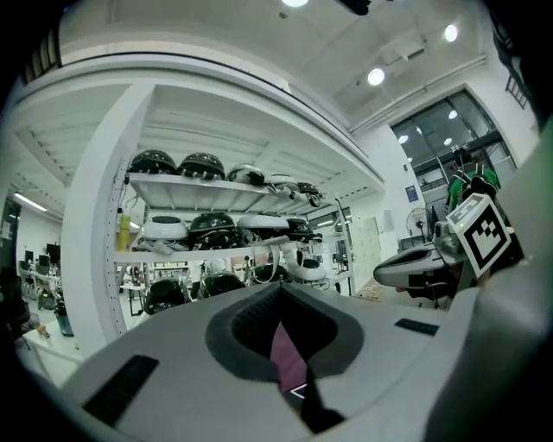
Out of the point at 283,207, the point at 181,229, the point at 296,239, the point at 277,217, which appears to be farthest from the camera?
the point at 283,207

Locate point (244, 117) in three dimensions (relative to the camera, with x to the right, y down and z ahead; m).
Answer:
(-0.316, -0.962, 1.039)

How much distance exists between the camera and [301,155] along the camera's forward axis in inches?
83.92

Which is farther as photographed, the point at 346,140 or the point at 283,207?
the point at 346,140

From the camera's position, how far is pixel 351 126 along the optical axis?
150.25 inches

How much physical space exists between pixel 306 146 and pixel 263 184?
105.3cm

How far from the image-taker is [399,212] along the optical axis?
10.069 feet

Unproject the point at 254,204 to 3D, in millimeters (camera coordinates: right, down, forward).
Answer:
(-218, -136, 1182)

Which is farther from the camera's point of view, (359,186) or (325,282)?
(359,186)

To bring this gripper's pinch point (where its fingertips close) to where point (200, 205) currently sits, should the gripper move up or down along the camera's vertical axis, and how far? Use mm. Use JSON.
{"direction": "up", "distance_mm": 171}

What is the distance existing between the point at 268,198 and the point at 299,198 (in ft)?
0.912

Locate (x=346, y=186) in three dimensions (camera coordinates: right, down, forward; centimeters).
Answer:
(207.6, -97.2, 363.8)

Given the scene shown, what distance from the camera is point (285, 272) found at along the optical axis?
0.976 m

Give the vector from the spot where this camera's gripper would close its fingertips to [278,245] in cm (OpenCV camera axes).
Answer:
(-0.5, 12.4, 74.4)

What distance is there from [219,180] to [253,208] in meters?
0.618

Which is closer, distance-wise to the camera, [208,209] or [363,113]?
[208,209]

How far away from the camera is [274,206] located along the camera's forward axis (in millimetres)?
1397

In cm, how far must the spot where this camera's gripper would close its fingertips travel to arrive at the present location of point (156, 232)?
73.8

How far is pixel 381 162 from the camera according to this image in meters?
3.452

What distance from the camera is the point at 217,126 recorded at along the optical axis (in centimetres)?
130.0

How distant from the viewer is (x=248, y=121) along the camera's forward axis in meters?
1.087

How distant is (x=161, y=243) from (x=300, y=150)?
2160mm

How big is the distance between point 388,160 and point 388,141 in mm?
698

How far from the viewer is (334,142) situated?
5.808ft

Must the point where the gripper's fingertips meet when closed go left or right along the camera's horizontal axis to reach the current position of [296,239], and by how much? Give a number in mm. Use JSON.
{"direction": "right", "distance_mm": 139}

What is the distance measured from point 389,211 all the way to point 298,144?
3688 mm

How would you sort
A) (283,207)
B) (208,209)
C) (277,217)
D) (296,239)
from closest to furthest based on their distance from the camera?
(277,217)
(296,239)
(208,209)
(283,207)
